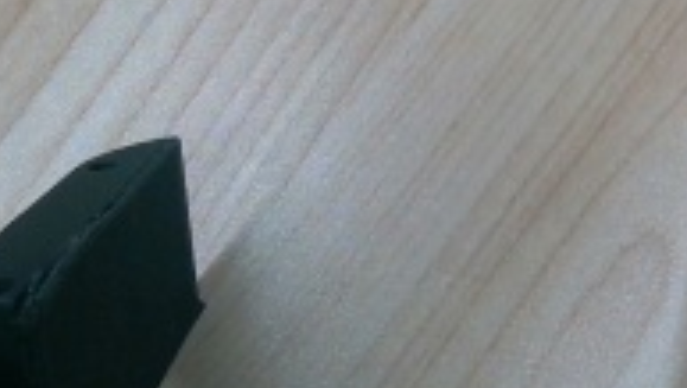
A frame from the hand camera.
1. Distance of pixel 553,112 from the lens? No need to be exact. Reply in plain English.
Pixel 553,112 sits about 0.11 m away.
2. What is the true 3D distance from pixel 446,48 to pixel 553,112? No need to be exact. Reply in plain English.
Roughly 0.02 m in a straight line.
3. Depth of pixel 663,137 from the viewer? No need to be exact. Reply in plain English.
Approximately 0.11 m.
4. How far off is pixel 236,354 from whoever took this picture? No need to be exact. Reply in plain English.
Roughly 0.10 m from the viewpoint.
